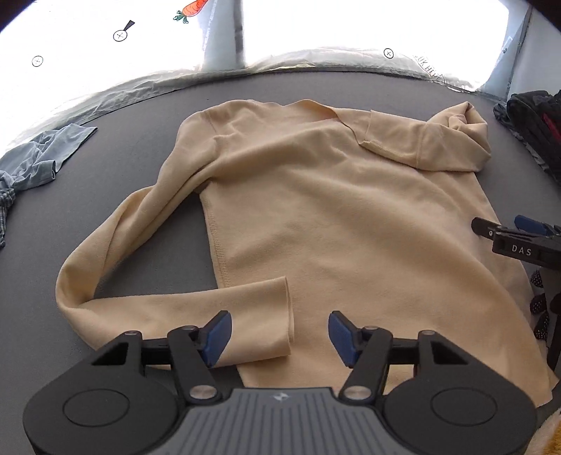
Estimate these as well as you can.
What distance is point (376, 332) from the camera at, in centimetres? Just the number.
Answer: 9.6
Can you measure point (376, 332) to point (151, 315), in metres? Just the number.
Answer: 0.162
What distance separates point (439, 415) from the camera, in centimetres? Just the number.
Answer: 4.5
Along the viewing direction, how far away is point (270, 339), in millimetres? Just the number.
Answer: 170
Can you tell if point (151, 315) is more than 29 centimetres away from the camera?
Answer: No.
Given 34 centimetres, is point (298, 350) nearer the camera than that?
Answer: Yes.
